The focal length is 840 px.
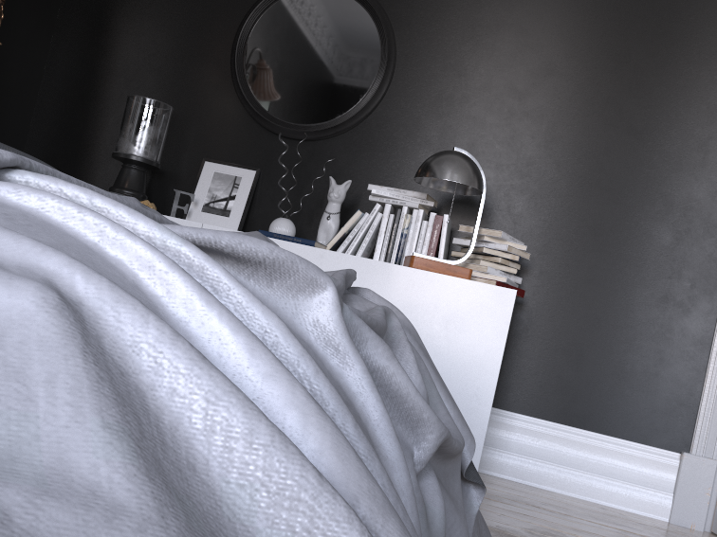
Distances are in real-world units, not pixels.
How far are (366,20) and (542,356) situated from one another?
200 cm

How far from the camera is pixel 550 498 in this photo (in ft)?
12.8

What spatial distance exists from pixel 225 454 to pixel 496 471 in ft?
12.3

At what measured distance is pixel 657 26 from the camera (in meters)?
4.29

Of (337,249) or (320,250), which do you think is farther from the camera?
(337,249)

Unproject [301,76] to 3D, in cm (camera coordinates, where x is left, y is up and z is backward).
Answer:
(31, 105, -457)

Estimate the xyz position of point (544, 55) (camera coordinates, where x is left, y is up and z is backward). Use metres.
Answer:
(-0.96, 1.10, -4.38)

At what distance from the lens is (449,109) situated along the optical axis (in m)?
4.44

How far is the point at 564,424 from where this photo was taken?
4194 mm

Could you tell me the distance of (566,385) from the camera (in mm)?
4209

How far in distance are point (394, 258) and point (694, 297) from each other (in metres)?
1.47

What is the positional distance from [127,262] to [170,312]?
0.22 feet

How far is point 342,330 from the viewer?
1294mm

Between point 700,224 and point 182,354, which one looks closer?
point 182,354

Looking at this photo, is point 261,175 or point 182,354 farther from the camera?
point 261,175

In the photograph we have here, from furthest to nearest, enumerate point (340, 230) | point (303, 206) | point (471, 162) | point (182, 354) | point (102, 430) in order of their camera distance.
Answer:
point (303, 206) → point (340, 230) → point (471, 162) → point (182, 354) → point (102, 430)

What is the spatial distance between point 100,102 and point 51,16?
1.97ft

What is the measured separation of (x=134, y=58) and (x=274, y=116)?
941 millimetres

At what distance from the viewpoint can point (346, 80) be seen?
4520mm

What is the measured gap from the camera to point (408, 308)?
372 centimetres

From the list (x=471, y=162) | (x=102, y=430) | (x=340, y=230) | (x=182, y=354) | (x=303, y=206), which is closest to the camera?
(x=102, y=430)

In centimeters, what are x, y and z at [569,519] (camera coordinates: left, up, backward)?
(-87, -104, -351)

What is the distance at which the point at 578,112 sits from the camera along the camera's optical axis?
4.32m
